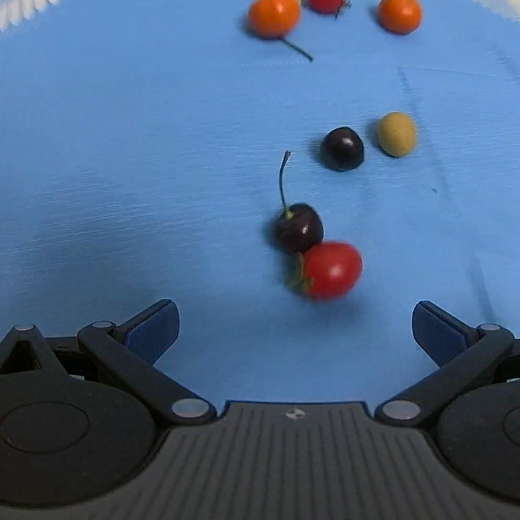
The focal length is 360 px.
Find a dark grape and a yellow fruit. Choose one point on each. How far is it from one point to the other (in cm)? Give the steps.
Dark grape: at (343, 148), depth ≈ 20.1 cm
Yellow fruit: at (397, 134), depth ≈ 21.4 cm
Gap across the image ≈ 3.9 cm
Depth gap = 21.4 - 20.1 = 1.3 cm
Distance = √(gap across the image² + depth gap²) = √(3.9² + 1.3²) = 4.1 cm
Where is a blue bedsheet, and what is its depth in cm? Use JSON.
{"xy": [67, 136], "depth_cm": 19.1}
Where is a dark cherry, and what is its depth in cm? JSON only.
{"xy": [299, 228], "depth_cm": 17.7}
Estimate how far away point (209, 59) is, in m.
0.229
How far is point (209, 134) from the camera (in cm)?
20.7
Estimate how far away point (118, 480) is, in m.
0.037
